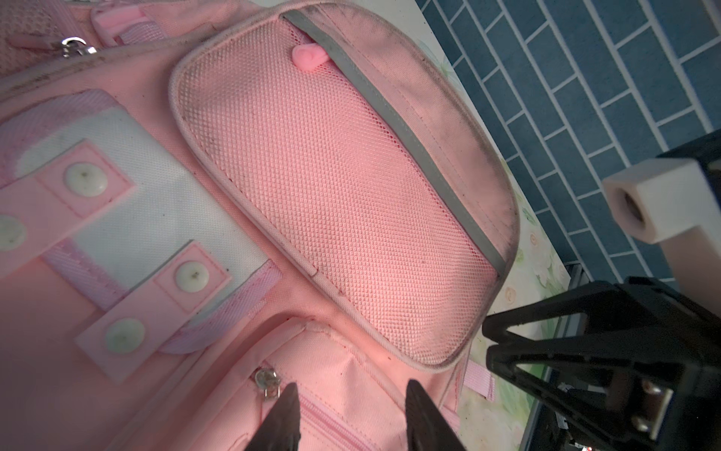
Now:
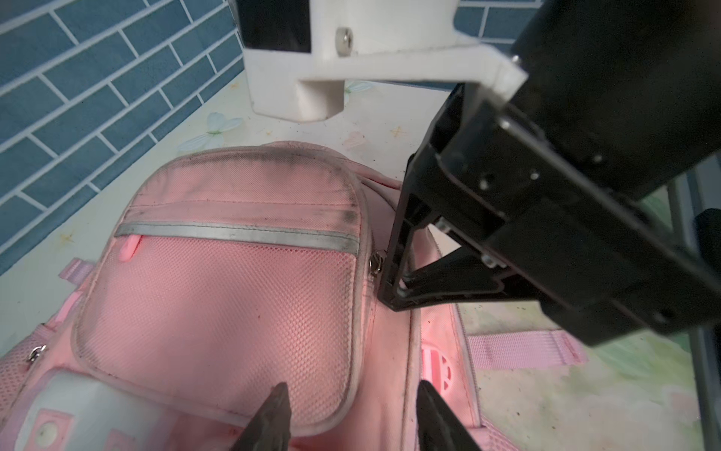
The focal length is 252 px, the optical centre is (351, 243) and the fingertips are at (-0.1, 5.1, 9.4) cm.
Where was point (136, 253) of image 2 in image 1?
[315, 72]
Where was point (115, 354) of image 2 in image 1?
[255, 167]
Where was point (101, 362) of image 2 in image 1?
[224, 157]
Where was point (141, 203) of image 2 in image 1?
[338, 23]
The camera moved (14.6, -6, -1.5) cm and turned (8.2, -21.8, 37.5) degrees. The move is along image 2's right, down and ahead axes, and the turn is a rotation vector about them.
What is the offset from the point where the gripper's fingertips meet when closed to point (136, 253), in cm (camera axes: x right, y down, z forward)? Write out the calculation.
In image 1: (315, 72)
Lens distortion: small
Corrected for the turn = (315, 72) rotated by (-8.2, 21.8, -37.5) degrees = (329, 146)
Shift in x = 329 - 136 = 193 px
Pixels from centre = 329 - 351 = -22 px
Depth = (focal length * move right - pixels from centre * move ahead) / shift = (252 * 14.6 - (-22) * (-1.5)) / 193 = (3679.2 - 33) / 193 = 3646.2 / 193 = 18.9 cm
Right of the camera ≈ -16.2 cm
Down from the camera ≈ 0.6 cm
Offset = (right, down, depth) - fingertips = (-16.2, 0.6, 18.9) - (-0.1, 5.1, 9.4) = (-16.1, -4.5, 9.5) cm
If I closed now, would that point be between the fingertips? no
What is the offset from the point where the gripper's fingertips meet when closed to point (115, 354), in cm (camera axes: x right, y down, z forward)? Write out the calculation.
In image 1: (255, 167)
Lens distortion: small
Corrected for the turn = (255, 167) rotated by (-8.2, 21.8, -37.5) degrees = (338, 245)
Shift in x = 338 - 115 = 223 px
Pixels from centre = 338 - 351 = -13 px
Depth = (focal length * move right - pixels from centre * move ahead) / shift = (252 * 14.6 - (-13) * (-1.5)) / 223 = (3679.2 - 19.5) / 223 = 3659.7 / 223 = 16.4 cm
Right of the camera ≈ -15.4 cm
Down from the camera ≈ 6.7 cm
Offset = (right, down, depth) - fingertips = (-15.4, 6.7, 16.4) - (-0.1, 5.1, 9.4) = (-15.3, 1.6, 7.0) cm
If I closed now, would that point be between the fingertips? no
